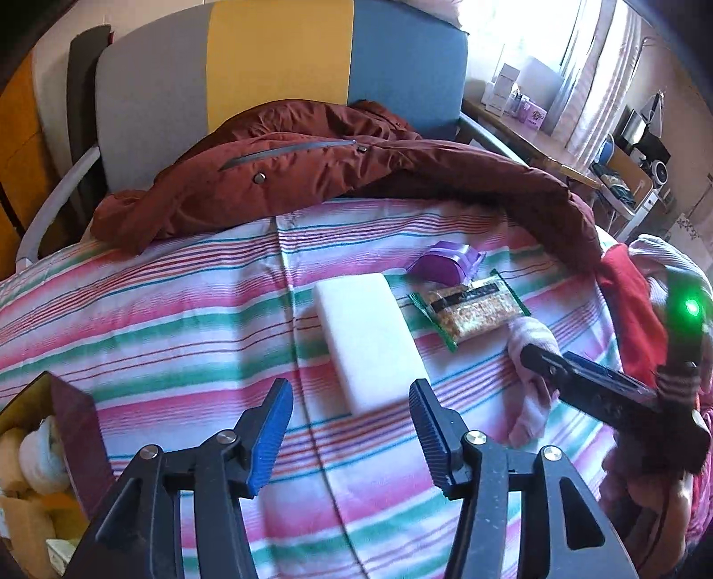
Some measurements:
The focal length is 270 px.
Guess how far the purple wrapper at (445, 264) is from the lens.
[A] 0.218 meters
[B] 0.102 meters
A
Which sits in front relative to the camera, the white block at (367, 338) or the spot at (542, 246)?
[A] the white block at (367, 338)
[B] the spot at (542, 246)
A
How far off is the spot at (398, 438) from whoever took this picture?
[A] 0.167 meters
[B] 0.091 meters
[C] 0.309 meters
A
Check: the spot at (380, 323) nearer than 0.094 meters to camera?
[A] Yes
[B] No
B
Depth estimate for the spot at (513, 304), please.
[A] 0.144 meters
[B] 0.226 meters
B
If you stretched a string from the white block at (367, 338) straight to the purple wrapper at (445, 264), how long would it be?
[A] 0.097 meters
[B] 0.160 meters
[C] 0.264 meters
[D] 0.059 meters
A
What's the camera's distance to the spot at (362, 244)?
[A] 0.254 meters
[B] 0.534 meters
A
